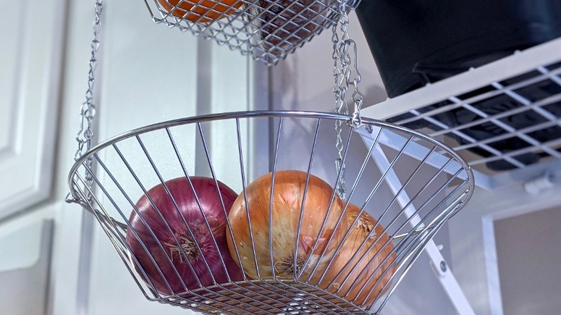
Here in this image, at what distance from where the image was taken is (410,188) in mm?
810

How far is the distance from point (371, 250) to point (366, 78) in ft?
1.19

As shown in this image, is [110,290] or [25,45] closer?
[110,290]

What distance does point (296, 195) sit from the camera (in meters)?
0.47

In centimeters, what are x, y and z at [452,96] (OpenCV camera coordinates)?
(15, -5, 59)

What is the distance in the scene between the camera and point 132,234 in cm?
51

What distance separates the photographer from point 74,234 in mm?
891

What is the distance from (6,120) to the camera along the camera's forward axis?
107 centimetres

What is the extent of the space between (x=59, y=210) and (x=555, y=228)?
641 mm

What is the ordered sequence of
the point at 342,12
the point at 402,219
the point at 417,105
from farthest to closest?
1. the point at 402,219
2. the point at 417,105
3. the point at 342,12

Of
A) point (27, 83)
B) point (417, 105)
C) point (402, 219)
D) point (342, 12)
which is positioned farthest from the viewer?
point (27, 83)

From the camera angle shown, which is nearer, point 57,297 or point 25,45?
point 57,297

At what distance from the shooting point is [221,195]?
0.52 m

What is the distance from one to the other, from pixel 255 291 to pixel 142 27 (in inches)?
21.7

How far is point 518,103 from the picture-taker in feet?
2.04

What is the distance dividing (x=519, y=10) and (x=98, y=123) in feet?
1.91

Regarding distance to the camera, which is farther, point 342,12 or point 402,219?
point 402,219

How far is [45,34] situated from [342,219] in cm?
74

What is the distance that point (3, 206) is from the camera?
102cm

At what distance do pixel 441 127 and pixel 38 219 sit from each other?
23.5 inches

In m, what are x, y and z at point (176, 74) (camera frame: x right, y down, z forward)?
(-0.13, -0.11, 0.87)

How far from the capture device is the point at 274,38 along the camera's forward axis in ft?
2.35

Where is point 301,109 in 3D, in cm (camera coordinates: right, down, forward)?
(3, -6, 84)
